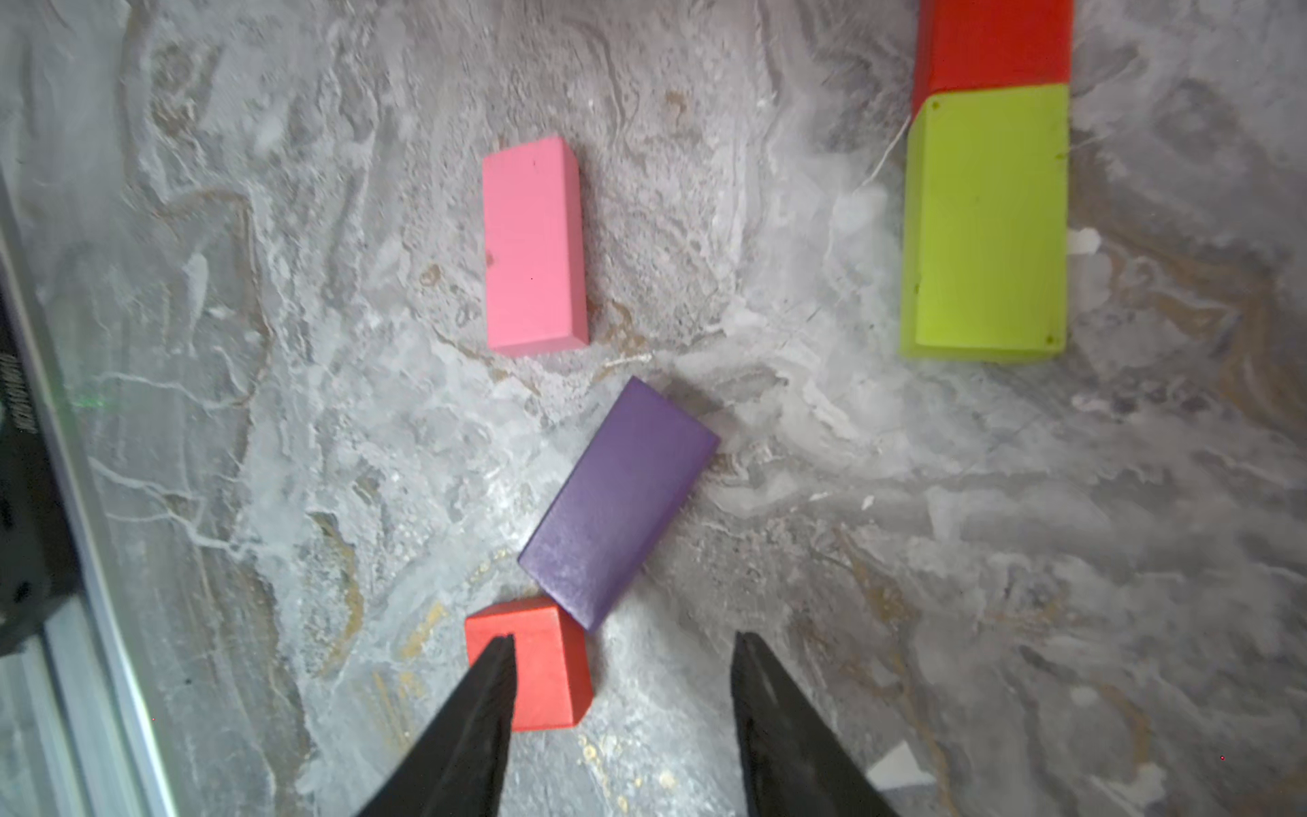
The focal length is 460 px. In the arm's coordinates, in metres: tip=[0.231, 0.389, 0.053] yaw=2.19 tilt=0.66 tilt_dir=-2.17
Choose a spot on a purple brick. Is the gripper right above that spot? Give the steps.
Purple brick: at (619, 501)
Where the gripper would land: (664, 612)
Error right in the image ≈ -0.009 m
Error up in the image ≈ 0.030 m
Image right, in the arm's axes = (cos(yaw), sin(yaw)) = (cos(2.19), sin(2.19)) = (-0.580, 0.814)
Image up, in the arm's axes = (-sin(yaw), cos(yaw)) = (-0.814, -0.580)
Move = error right * image right + error up * image up = -0.009 * (-0.580, 0.814) + 0.030 * (-0.814, -0.580) = (-0.019, -0.025) m
New position = tip + move = (0.231, 0.389) + (-0.019, -0.025) = (0.212, 0.364) m
Length of the move = sqrt((-0.019)^2 + (-0.025)^2) = 0.031 m
Lined up (within 0.02 m)? 0.031 >= 0.02, so no
